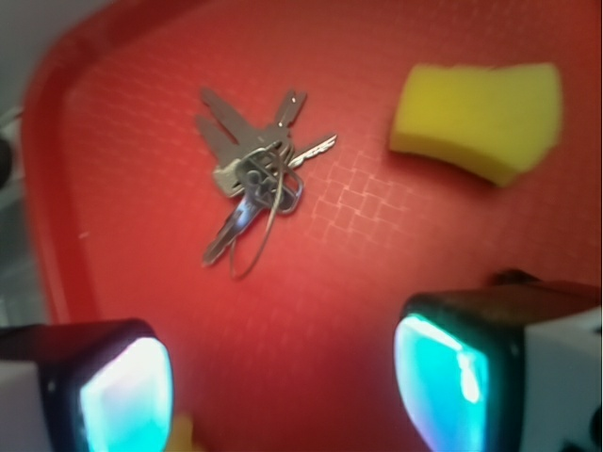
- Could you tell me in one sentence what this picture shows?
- A bunch of silver keys on a ring and a yellow sponge-like block lie on a red tray, with the two glowing blue-green fingers of a gripper in the foreground.
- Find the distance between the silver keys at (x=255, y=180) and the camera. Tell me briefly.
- It's about 13.3 centimeters away.
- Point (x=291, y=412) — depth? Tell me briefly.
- 12.5 centimeters, roughly.
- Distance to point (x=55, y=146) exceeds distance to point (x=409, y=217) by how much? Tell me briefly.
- It's 3.6 centimeters deeper.
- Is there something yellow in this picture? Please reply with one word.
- Yes
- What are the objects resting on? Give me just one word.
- Tray
